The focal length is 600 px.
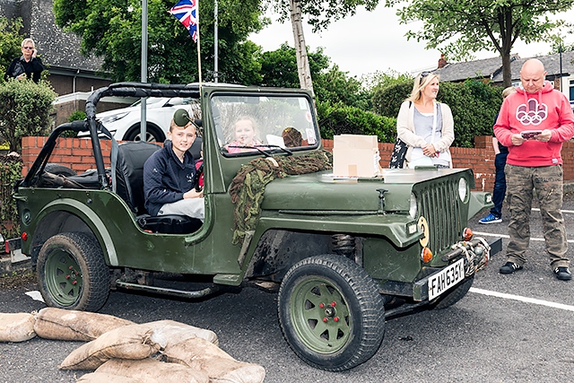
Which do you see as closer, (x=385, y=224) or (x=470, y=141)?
(x=385, y=224)

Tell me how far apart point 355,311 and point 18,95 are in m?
6.49

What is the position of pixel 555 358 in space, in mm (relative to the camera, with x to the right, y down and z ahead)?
(1702, 1057, 3771)

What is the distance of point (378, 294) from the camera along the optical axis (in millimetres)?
3494

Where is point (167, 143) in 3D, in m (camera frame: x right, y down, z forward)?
(-0.97, -0.39, 4.83)

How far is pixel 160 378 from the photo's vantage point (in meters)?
3.14

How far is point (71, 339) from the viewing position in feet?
13.8

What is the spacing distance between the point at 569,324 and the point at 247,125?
9.22 ft

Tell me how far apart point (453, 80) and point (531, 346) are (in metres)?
56.2

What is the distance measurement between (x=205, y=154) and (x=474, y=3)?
13.6m

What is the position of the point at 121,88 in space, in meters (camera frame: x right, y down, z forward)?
(-1.36, -0.85, 4.89)

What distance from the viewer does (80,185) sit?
510cm

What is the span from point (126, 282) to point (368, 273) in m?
1.95

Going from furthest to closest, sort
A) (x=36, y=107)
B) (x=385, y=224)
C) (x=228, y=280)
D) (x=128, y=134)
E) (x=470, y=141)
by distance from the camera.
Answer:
(x=470, y=141) → (x=128, y=134) → (x=36, y=107) → (x=228, y=280) → (x=385, y=224)

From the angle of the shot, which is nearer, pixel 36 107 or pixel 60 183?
pixel 60 183

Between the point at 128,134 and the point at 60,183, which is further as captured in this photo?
the point at 128,134

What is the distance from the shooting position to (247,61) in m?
28.5

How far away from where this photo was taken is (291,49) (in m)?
30.6

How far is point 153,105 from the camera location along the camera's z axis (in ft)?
38.4

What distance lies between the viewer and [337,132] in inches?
460

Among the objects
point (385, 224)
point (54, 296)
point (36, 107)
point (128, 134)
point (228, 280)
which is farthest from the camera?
point (128, 134)

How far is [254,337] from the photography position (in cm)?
429

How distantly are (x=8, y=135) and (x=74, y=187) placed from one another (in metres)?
3.89
